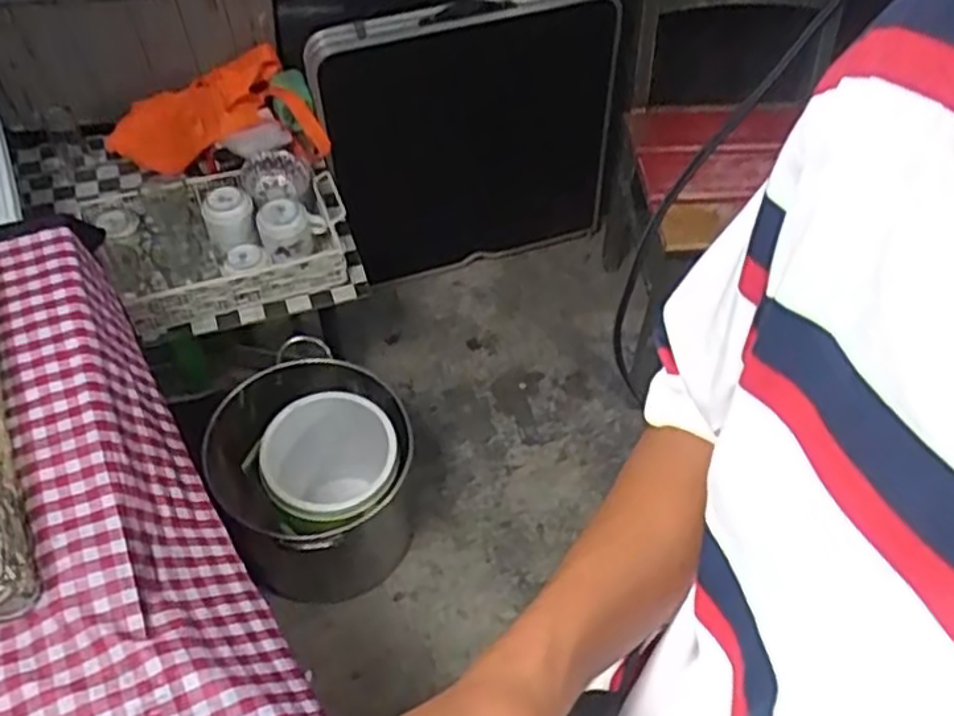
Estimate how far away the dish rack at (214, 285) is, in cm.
135.2
